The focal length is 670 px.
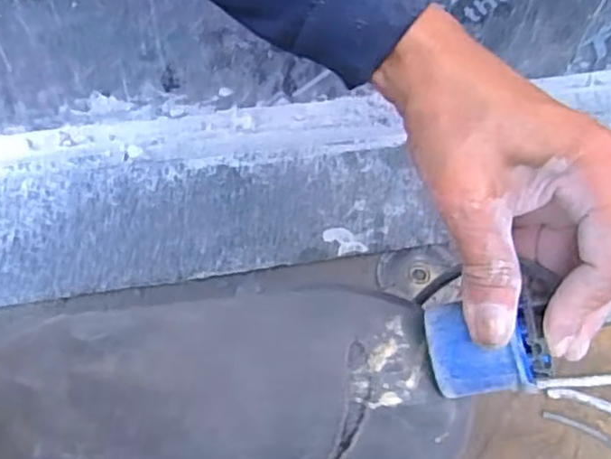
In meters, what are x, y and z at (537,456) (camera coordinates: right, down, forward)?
(0.261, 0.255, 0.752)

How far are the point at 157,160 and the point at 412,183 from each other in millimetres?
328

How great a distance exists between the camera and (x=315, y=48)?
32.4 centimetres

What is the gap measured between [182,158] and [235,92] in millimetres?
108

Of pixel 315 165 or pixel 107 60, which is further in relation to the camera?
pixel 315 165

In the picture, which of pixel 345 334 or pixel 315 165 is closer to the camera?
pixel 345 334

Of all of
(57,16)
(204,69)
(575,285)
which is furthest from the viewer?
(204,69)

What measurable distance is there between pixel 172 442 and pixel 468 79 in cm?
21.5

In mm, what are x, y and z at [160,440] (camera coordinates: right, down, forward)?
(-70, 101, 320)

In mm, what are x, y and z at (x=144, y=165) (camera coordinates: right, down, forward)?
(-197, -78, 817)

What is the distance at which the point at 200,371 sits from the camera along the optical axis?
32.0 cm

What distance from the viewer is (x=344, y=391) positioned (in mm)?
306

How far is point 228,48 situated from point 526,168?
55.7cm

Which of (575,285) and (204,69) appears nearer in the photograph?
(575,285)

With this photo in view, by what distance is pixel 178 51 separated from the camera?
0.76 meters

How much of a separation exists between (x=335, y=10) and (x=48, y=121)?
619 millimetres

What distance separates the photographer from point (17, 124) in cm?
81.2

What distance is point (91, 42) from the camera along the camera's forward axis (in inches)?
28.77

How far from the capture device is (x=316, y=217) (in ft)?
2.83

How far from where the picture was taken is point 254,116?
0.87 metres

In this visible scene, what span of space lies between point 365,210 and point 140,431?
0.58m

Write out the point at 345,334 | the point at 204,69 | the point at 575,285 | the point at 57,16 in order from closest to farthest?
the point at 575,285, the point at 345,334, the point at 57,16, the point at 204,69

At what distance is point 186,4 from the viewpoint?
704 millimetres
